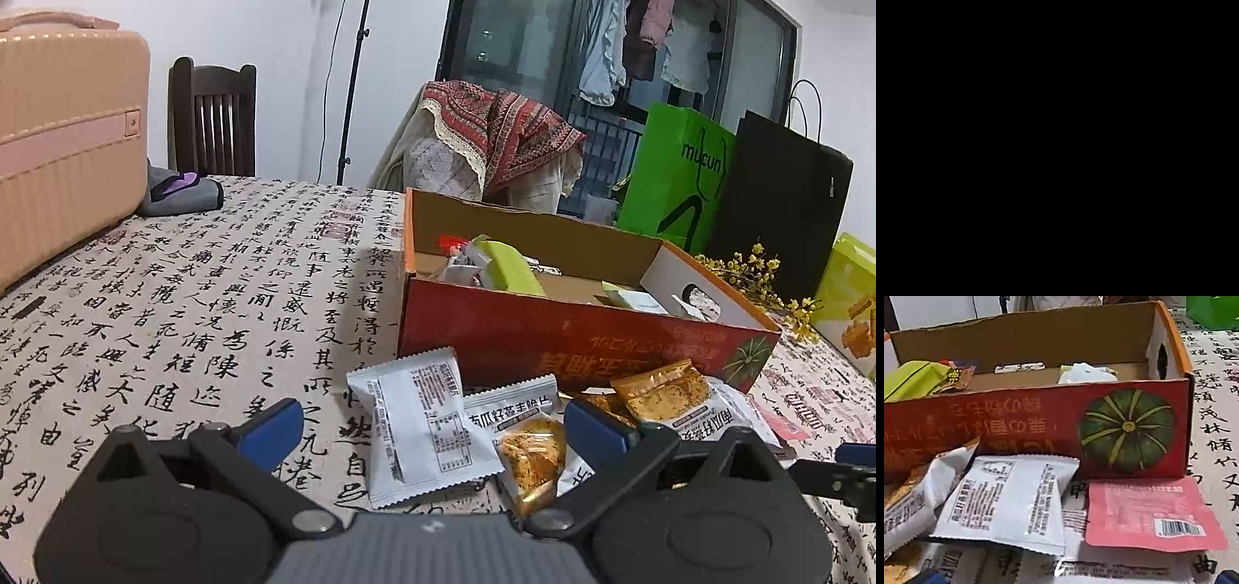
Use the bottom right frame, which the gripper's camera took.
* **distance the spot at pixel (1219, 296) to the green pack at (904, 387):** 43.8 cm
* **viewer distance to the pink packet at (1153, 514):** 20.8 cm
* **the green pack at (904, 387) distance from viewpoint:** 34.3 cm
